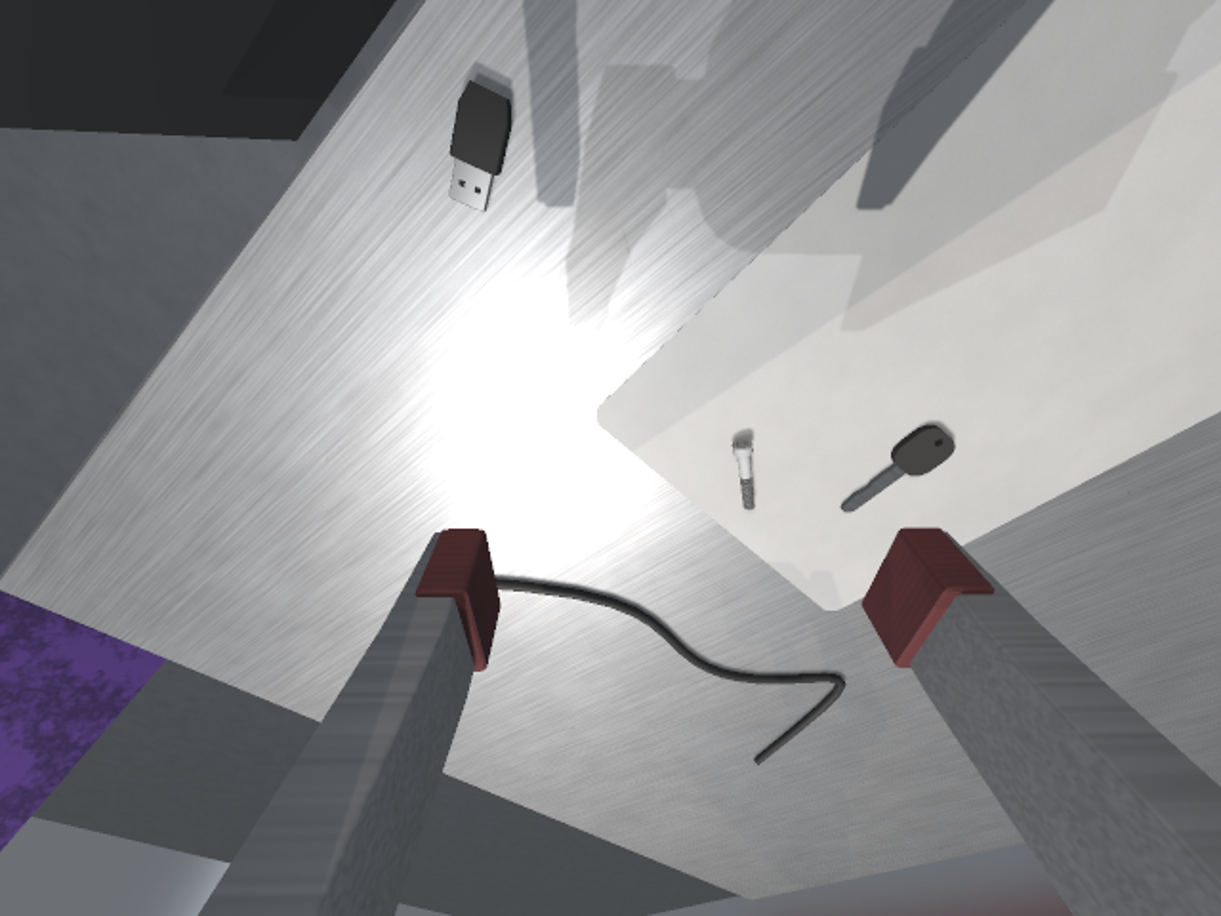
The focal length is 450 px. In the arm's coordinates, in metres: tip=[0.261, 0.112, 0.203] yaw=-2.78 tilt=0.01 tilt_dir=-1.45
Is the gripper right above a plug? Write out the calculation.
Plug: pixel (479, 144)
Going straight down, the gripper lands at: (647, 373)
Error right in the image ≈ -0.057 m
Error up in the image ≈ 0.080 m
Image right, in the arm's axes = (cos(yaw), sin(yaw)) = (cos(-2.78), sin(-2.78)) = (-0.935, -0.354)
Image up, in the arm's axes = (-sin(yaw), cos(yaw)) = (0.354, -0.935)
Move = error right × image right + error up × image up = -0.057 × (-0.935, -0.354) + 0.080 × (0.354, -0.935) = (0.082, -0.055) m
Target = tip + move = (0.261, 0.112) + (0.082, -0.055) = (0.343, 0.057) m
Distance to move = √(0.082² + (-0.055)²) = 0.099 m
Lined up (within 0.02 m)? 0.099 ≥ 0.02, so no
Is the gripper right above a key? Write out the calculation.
Key: pixel (909, 460)
Going straight down, the gripper lands at: (647, 373)
Error right in the image ≈ 0.129 m
Error up in the image ≈ -0.044 m
Image right, in the arm's axes = (cos(yaw), sin(yaw)) = (cos(-2.78), sin(-2.78)) = (-0.935, -0.354)
Image up, in the arm's axes = (-sin(yaw), cos(yaw)) = (0.354, -0.935)
Move = error right × image right + error up × image up = 0.129 × (-0.935, -0.354) + (-0.044) × (0.354, -0.935) = (-0.136, -0.005) m
Target = tip + move = (0.261, 0.112) + (-0.136, -0.005) = (0.125, 0.107) m
Distance to move = √((-0.136)² + (-0.005)²) = 0.136 m
Lined up (within 0.02 m)? 0.136 ≥ 0.02, so no
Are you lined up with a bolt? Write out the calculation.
Bolt: pixel (745, 470)
Going straight down, the gripper lands at: (647, 373)
Error right in the image ≈ 0.049 m
Error up in the image ≈ -0.046 m
Image right, in the arm's axes = (cos(yaw), sin(yaw)) = (cos(-2.78), sin(-2.78)) = (-0.935, -0.354)
Image up, in the arm's axes = (-sin(yaw), cos(yaw)) = (0.354, -0.935)
Move = error right × image right + error up × image up = 0.049 × (-0.935, -0.354) + (-0.046) × (0.354, -0.935) = (-0.062, 0.026) m
Target = tip + move = (0.261, 0.112) + (-0.062, 0.026) = (0.199, 0.138) m
Distance to move = √((-0.062)² + 0.026²) = 0.067 m
Lined up (within 0.02 m)? 0.067 ≥ 0.02, so no
